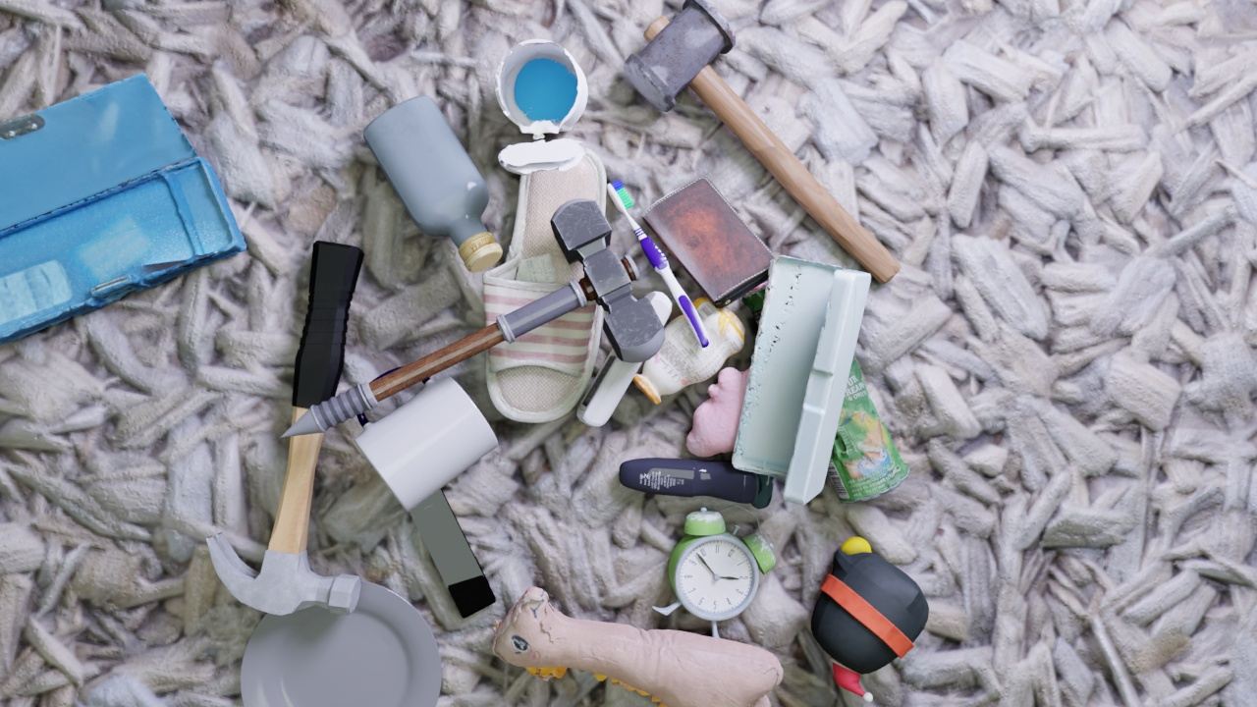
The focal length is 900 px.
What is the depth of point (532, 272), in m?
0.795
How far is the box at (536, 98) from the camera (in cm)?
77.1
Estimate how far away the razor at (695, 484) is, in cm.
84.0
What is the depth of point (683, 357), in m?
0.798
